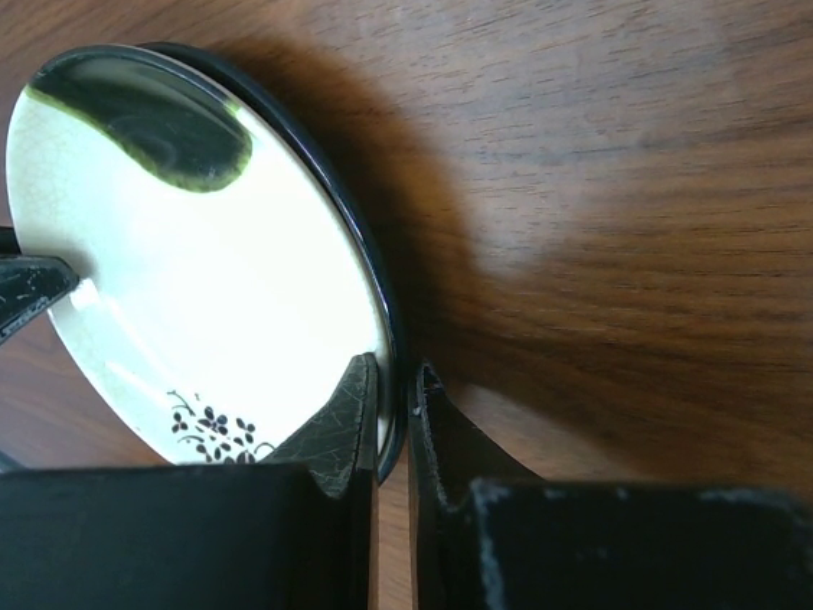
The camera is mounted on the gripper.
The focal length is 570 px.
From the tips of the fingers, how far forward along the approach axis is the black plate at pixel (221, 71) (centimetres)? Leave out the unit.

4.3

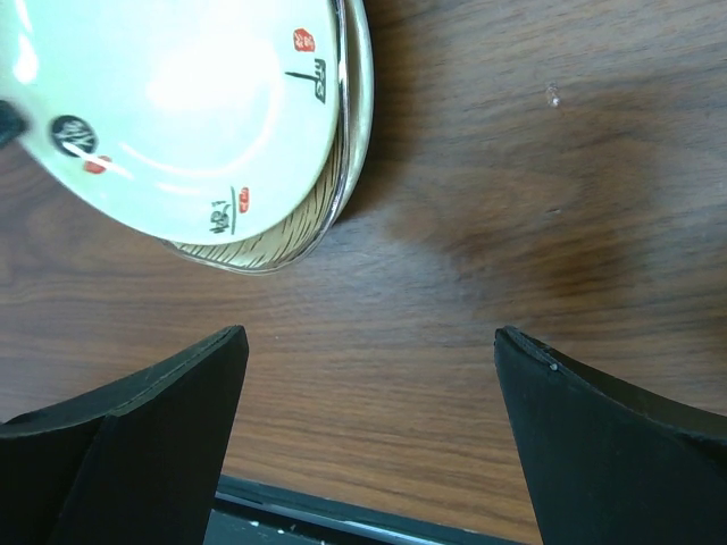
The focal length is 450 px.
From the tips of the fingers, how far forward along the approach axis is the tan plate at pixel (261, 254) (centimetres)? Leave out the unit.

4.4

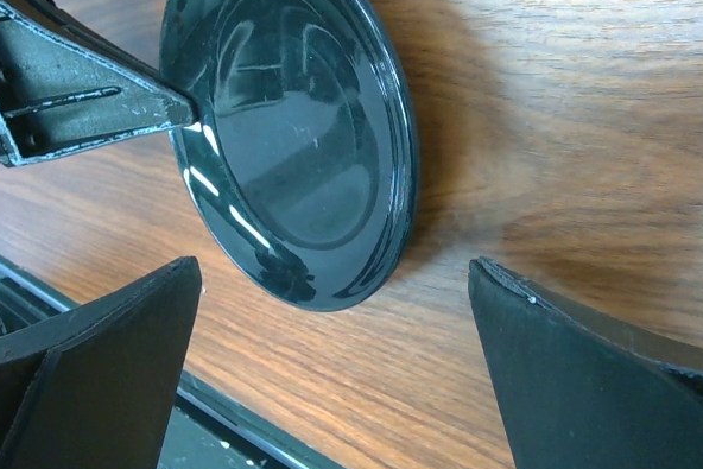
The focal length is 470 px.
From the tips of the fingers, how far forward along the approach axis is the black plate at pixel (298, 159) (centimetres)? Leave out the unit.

6.1

